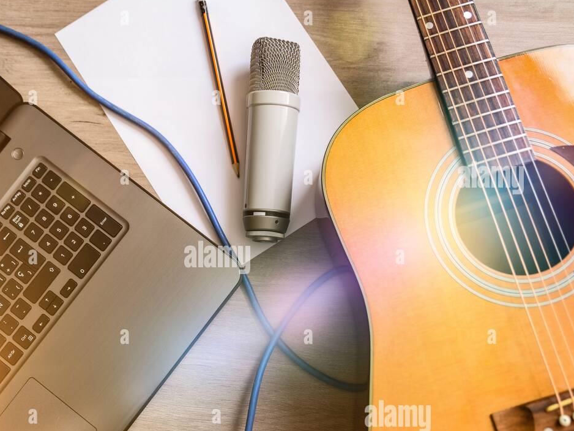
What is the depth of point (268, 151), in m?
0.61
